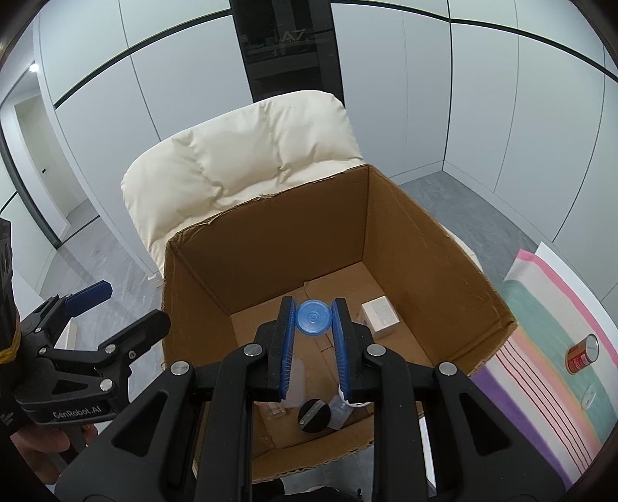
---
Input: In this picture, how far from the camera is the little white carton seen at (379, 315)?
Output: 33.6 cm
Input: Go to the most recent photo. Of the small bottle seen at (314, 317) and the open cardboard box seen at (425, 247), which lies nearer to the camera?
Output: the small bottle
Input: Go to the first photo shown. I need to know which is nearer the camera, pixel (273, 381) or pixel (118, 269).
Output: pixel (273, 381)
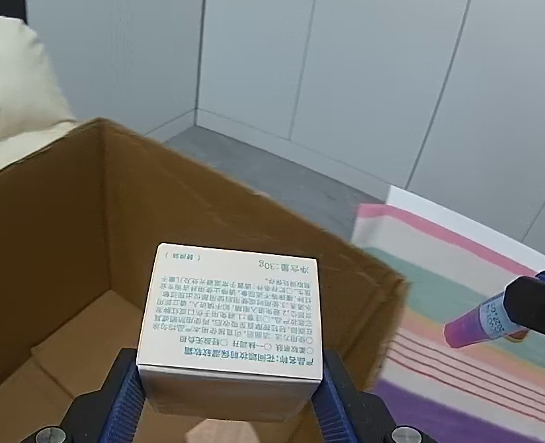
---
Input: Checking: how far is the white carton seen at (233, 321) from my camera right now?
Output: 11.1 cm
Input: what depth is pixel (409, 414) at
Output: 35.0 cm
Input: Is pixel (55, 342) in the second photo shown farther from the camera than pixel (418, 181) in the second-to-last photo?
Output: no
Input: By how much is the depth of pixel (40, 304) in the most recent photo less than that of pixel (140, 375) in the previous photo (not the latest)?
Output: 43.7 cm
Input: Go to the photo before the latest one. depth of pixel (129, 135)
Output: 61.6 cm
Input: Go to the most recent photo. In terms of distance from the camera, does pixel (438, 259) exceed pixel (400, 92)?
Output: no
